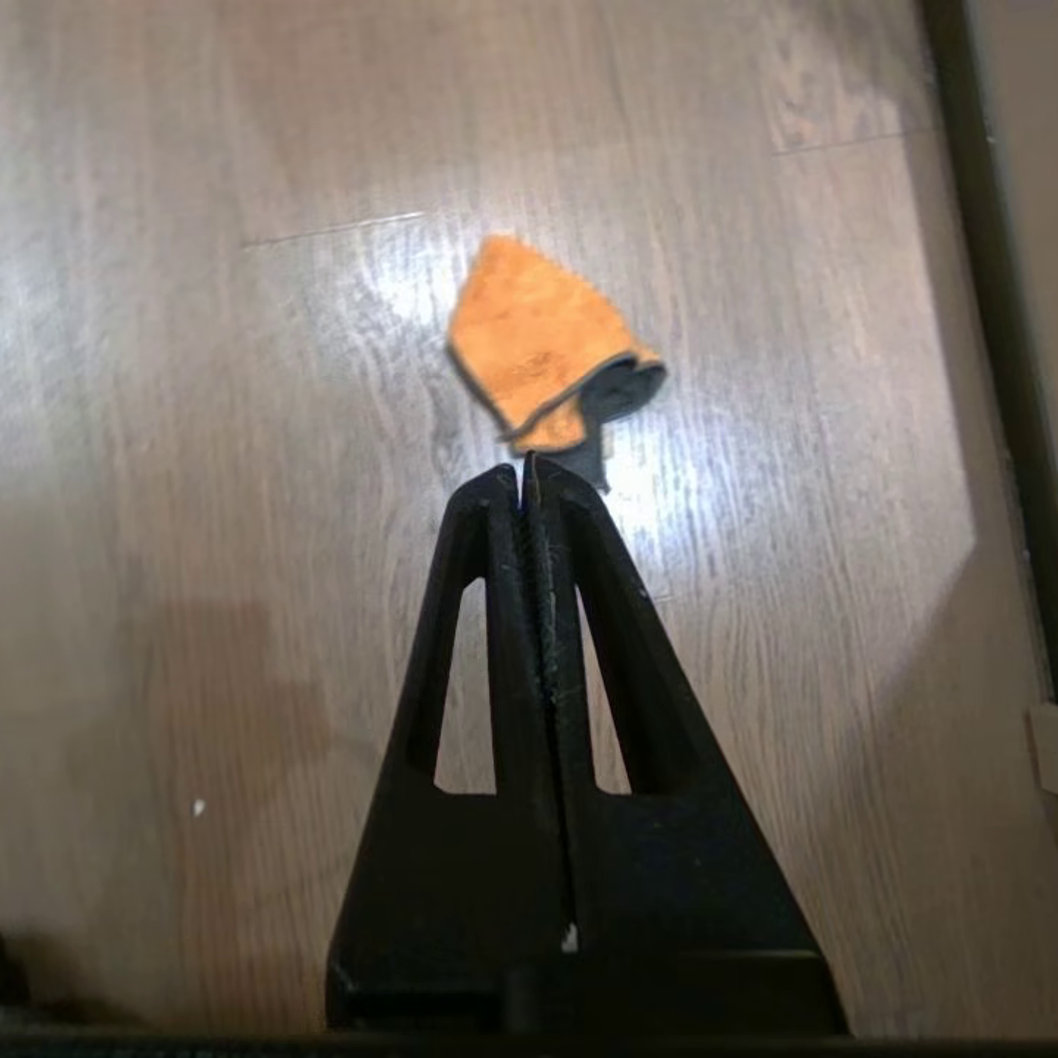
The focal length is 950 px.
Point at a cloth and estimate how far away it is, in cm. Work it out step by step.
Pixel: (535, 343)
Opposite edges: (451, 311), (636, 410)
Apparent size = sqrt((636 - 451)^2 + (410 - 311)^2) = 210 px
Physical size ≈ 14.9 cm
Depth = focal length * physical size / apparent size = 950 * 14.9 / 210 = 67.4 cm
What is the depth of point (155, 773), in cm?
65.2
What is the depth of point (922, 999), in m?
0.652
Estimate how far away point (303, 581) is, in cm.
66.0
